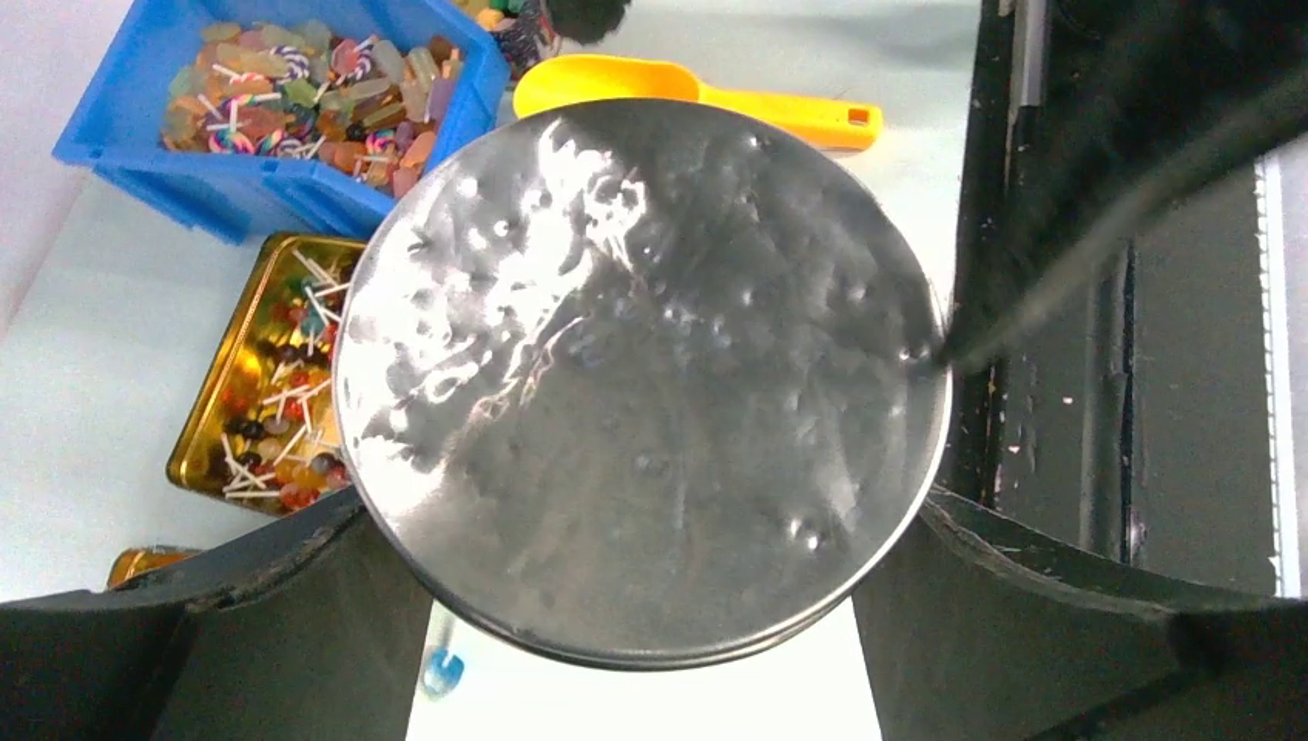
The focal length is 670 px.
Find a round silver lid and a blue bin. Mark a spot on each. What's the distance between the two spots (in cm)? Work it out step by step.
Round silver lid: at (642, 405), depth ≈ 8.5 cm
Blue bin: at (233, 193), depth ≈ 41.5 cm
Difference in the image plane ≈ 29.1 cm
Depth difference = 41.5 − 8.5 = 33.0 cm
Distance = √(difference in the image plane² + depth difference²) = √(29.1² + 33.0²) = 44.0 cm
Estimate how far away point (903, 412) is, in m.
0.084
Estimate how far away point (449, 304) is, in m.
0.090
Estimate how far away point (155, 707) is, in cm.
5.7
